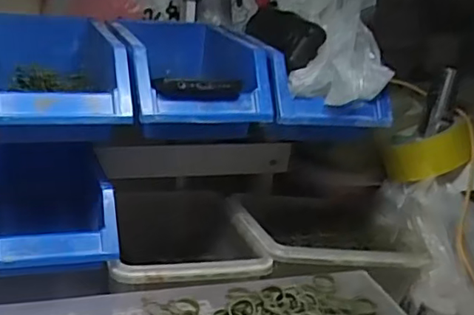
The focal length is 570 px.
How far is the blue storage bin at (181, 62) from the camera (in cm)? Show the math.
Edges: (110, 23), (272, 120)
True size ≈ 18.7 cm
Apparent size = √((272 − 110)² + (120 − 23)²) = 189 px
Depth = focal length × true size ÷ apparent size = 570 × 18.7 ÷ 189 = 56.4 cm
